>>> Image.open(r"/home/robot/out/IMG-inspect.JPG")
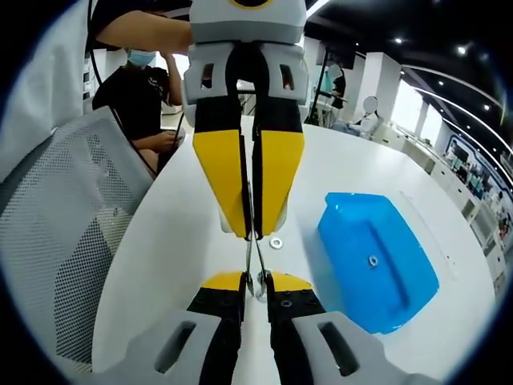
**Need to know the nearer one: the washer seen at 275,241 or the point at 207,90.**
the point at 207,90

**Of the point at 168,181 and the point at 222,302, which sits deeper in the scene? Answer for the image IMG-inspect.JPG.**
the point at 168,181

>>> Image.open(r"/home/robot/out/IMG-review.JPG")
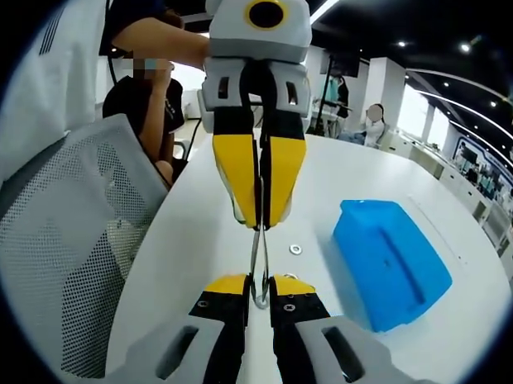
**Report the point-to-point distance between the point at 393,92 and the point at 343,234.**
4683 mm

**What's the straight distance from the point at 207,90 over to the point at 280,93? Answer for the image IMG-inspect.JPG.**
39 mm

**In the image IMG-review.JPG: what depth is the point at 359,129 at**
2074 mm

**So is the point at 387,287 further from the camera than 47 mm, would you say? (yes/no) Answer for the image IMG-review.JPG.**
yes

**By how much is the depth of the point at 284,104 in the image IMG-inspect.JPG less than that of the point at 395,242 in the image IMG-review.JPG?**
124 mm

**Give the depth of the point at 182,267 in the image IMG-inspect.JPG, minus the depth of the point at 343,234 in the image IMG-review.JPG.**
-46 mm

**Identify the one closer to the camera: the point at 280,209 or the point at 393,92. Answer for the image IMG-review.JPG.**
the point at 280,209

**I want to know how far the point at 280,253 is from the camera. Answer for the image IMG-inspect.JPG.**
181 mm

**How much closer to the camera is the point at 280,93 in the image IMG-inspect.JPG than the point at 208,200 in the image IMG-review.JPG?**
186 mm

